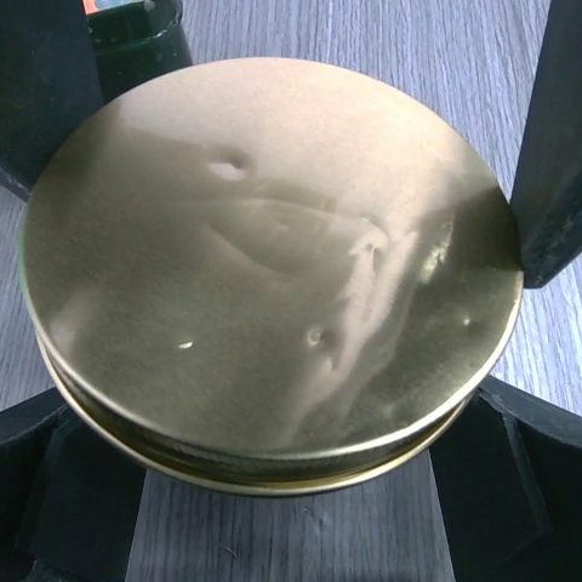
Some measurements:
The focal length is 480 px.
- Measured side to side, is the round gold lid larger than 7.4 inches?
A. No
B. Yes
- A
